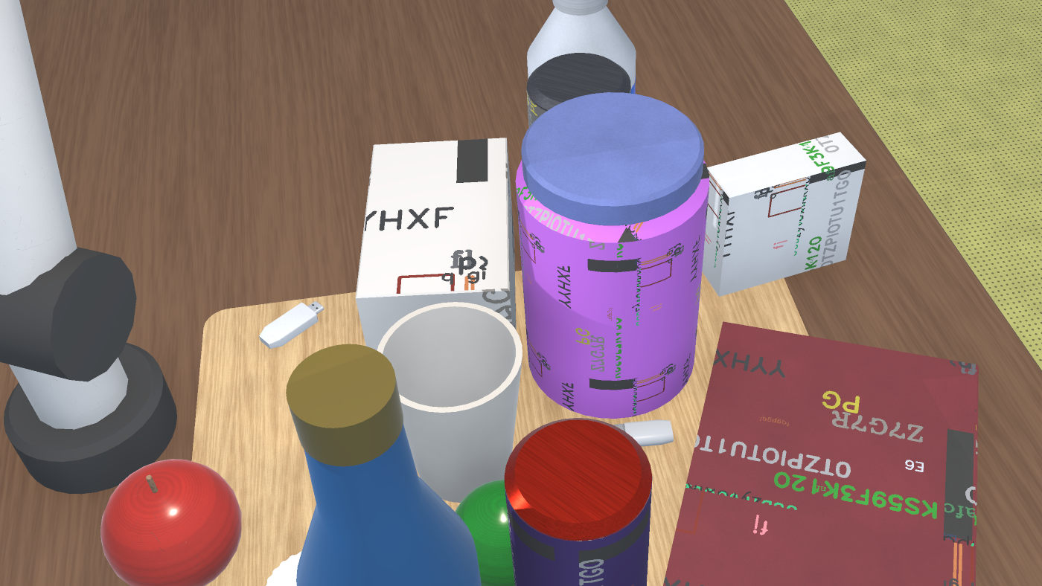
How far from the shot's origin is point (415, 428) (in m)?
0.51

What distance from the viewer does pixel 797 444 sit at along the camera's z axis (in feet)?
1.82

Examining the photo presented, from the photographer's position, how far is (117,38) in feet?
2.88

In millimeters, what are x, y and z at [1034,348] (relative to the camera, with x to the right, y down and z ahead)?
(796, 86, 1758)

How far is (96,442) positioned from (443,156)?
0.23m

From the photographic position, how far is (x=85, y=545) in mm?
552

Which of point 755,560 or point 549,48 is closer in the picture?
point 755,560

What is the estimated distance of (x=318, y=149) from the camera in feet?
2.51

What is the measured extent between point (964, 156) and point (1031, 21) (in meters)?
0.51

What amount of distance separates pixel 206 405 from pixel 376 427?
1.087 ft

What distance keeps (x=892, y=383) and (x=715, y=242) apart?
0.12m

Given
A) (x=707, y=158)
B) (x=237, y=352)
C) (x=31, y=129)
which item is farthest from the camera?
(x=707, y=158)

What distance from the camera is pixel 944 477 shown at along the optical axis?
53.7cm

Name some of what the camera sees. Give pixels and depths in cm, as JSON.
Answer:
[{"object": "plug", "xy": [290, 325], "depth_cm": 63.9}]

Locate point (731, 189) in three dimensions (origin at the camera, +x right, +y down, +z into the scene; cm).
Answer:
(11.1, -5.5, 59.7)

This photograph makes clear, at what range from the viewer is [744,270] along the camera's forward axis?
2.092 feet

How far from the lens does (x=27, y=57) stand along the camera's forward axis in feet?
1.52

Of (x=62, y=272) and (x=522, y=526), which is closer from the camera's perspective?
(x=522, y=526)
